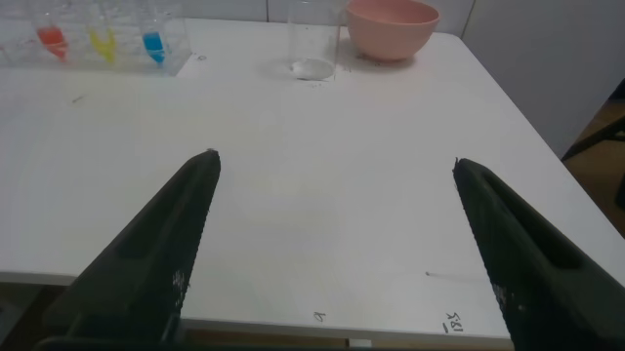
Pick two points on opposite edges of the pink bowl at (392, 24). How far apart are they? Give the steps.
Physical size ≈ 12.4 cm
Opposite edges: (349, 30), (433, 30)
Size in pixels = 433 − 349 = 84 px
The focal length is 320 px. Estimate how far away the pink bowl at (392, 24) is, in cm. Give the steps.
Depth = focal length × physical size ÷ size in pixels = 320 × 12.4 ÷ 84 = 47.2 cm
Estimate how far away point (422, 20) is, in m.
0.53
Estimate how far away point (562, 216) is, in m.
0.29
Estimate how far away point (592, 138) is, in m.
0.83
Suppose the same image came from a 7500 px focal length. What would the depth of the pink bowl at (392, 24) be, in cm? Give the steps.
Depth = focal length × physical size ÷ size in pixels = 7500 × 12.4 ÷ 84 = 1107.1 cm
